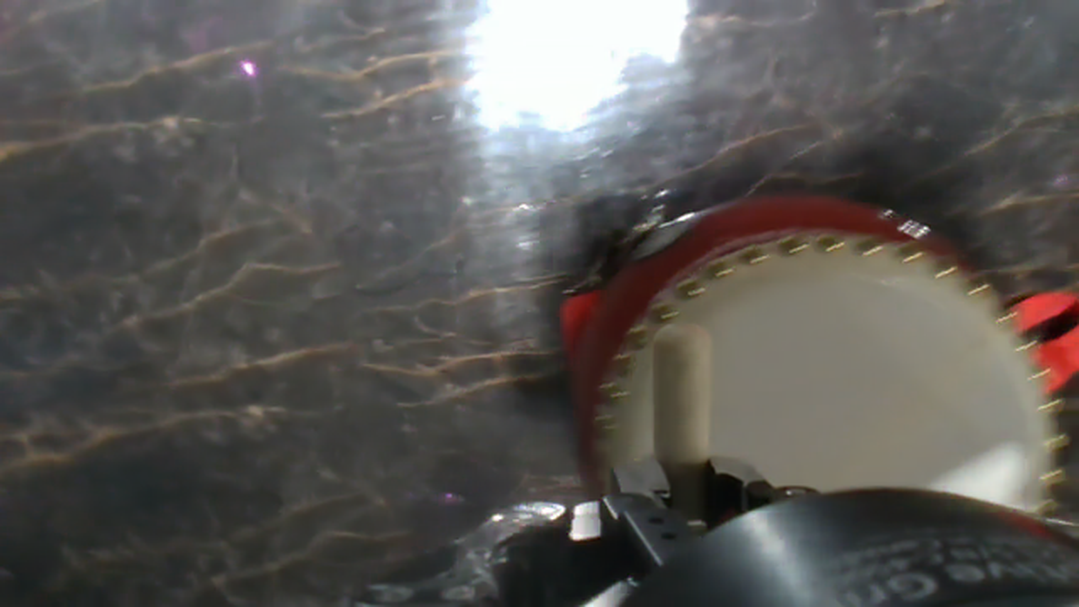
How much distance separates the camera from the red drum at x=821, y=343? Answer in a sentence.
The photo places the red drum at x=821, y=343 at a depth of 26 cm.
